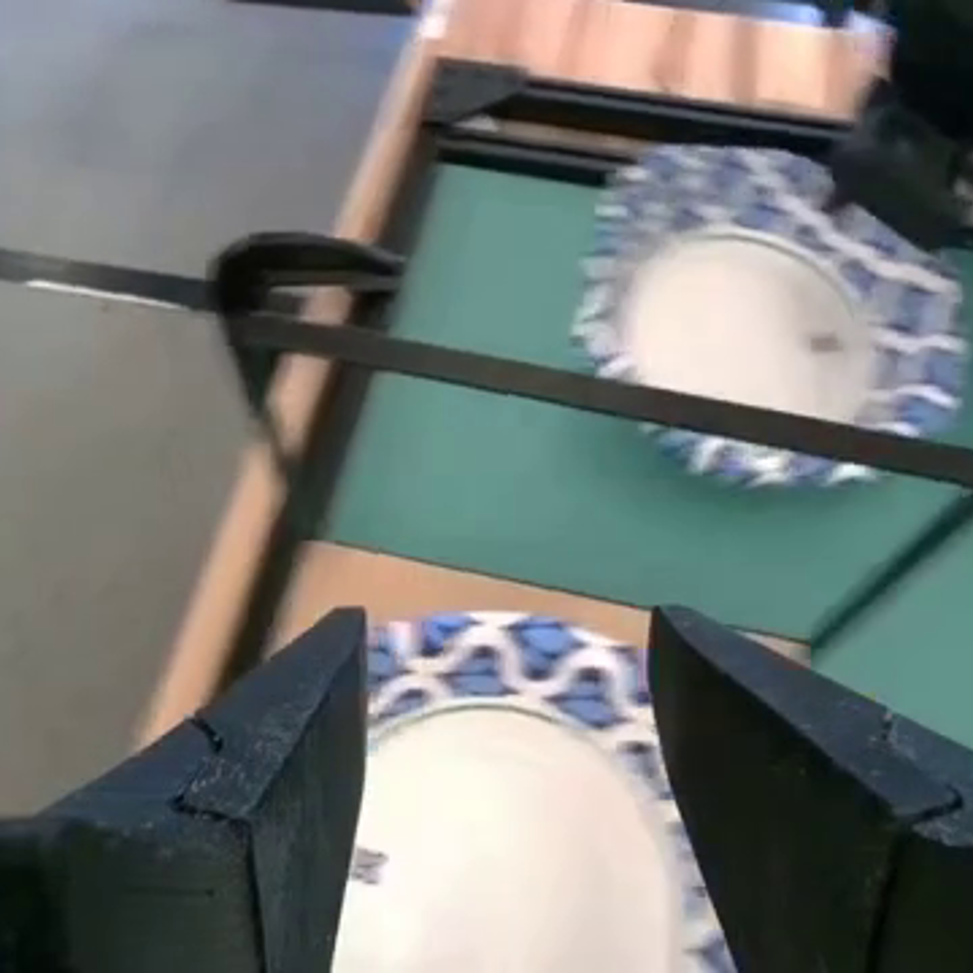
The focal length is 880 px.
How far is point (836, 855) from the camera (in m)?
0.067
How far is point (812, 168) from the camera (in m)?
0.479
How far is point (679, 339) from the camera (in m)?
0.458
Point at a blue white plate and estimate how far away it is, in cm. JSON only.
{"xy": [766, 301], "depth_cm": 46.9}
